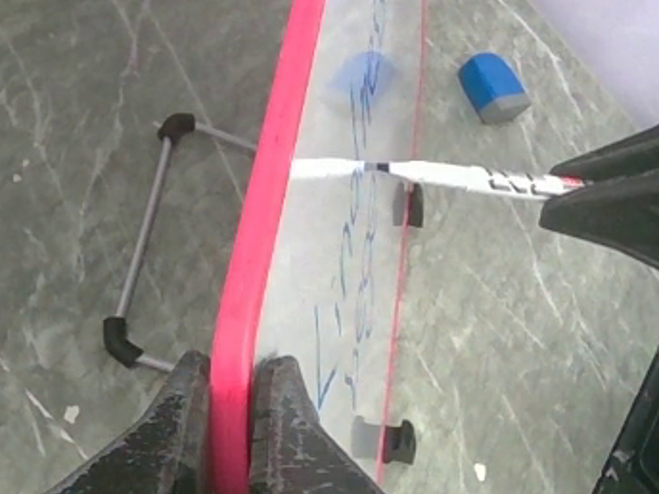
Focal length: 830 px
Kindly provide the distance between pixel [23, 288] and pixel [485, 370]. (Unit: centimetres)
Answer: 28.8 cm
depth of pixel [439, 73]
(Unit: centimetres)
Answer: 64.3 cm
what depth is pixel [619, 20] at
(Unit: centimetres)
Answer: 80.0 cm
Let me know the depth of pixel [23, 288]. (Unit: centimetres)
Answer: 37.7 cm
